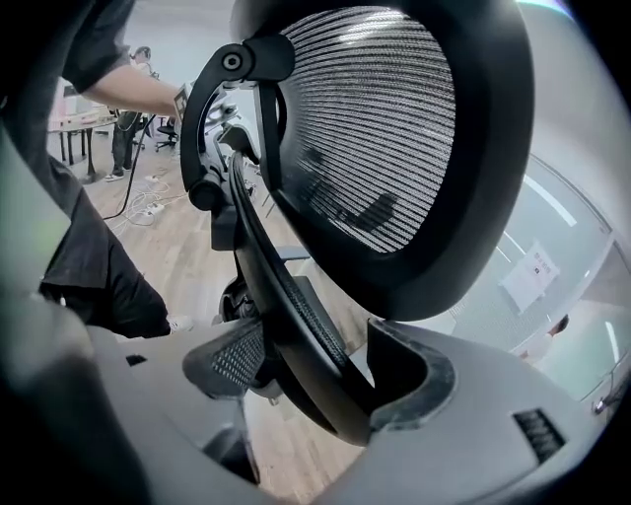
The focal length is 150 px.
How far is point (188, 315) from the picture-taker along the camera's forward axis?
0.699 metres

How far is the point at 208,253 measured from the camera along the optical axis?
3.423 feet

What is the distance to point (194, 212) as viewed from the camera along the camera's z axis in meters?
1.223

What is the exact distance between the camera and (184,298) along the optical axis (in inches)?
29.20

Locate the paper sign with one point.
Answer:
(528,278)

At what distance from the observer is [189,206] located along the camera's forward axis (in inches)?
48.66

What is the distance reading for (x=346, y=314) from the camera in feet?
4.590

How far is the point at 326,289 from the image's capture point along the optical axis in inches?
59.61

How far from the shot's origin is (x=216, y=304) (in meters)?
0.838
